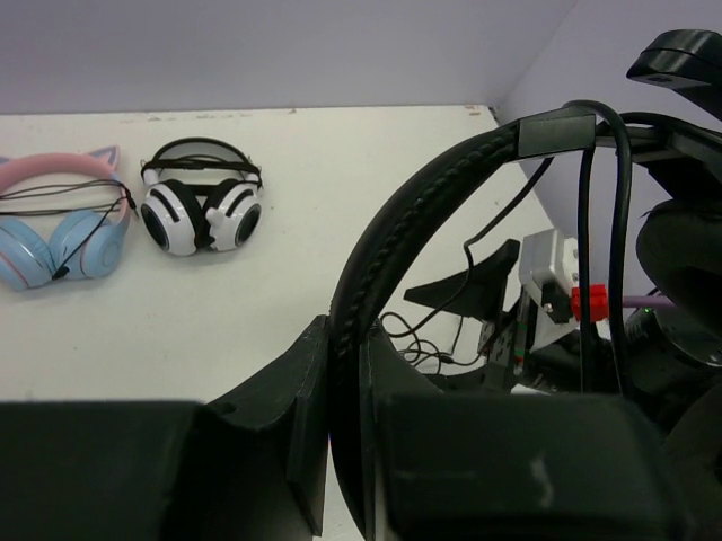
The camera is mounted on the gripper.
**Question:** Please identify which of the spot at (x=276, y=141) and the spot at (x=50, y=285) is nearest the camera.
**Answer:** spot at (x=50, y=285)

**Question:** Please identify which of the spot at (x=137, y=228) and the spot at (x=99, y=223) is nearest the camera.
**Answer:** spot at (x=99, y=223)

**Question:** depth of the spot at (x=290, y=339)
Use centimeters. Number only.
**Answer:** 60.1

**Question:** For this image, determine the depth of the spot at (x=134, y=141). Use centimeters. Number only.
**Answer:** 66.6

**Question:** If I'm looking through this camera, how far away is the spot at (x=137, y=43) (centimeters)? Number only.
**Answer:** 59.9

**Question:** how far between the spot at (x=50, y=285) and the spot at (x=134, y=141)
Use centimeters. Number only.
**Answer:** 25.5

